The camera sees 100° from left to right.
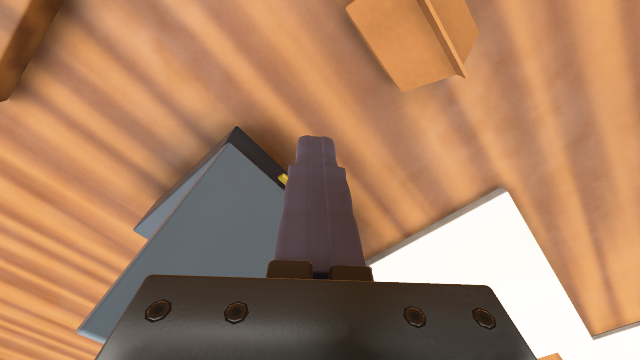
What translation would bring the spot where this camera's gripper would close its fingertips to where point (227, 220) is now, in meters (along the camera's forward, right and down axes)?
(0.021, -0.061, 0.048)

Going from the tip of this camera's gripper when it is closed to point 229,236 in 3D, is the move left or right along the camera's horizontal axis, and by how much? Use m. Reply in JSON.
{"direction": "left", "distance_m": 0.059}

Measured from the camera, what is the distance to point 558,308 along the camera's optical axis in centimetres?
41.5

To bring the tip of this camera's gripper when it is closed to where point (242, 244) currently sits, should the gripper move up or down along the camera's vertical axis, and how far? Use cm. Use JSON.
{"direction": "down", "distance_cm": 6.5}

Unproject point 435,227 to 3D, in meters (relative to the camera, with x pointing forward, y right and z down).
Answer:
(0.327, 0.139, 0.057)

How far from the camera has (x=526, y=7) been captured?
0.699 feet

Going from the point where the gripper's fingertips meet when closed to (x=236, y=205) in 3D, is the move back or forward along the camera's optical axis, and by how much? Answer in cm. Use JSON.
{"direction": "forward", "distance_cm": 3.0}

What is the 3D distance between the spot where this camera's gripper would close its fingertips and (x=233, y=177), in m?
0.074

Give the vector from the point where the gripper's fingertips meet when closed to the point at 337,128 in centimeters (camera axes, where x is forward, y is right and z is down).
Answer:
(9.8, 2.0, -3.1)

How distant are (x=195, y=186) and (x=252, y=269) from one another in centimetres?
6.9

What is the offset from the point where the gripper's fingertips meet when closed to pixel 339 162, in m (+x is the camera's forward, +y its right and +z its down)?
(0.119, 0.024, 0.001)

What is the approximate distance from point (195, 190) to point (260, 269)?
0.071m

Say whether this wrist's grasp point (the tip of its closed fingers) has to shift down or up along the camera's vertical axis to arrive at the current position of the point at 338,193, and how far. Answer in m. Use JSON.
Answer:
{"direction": "down", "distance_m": 0.025}

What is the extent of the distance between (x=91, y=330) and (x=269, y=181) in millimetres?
139

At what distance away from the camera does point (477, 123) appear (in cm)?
26.5

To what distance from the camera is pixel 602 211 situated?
0.327 meters

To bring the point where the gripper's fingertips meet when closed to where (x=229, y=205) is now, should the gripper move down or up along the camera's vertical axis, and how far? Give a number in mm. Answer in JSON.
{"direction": "down", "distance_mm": 38}

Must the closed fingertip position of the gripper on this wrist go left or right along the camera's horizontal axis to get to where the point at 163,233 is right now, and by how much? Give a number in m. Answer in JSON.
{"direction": "left", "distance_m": 0.087}

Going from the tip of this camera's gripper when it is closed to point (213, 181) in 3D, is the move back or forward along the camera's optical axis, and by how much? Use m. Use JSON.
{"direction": "forward", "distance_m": 0.023}

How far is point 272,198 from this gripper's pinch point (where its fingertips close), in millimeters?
76
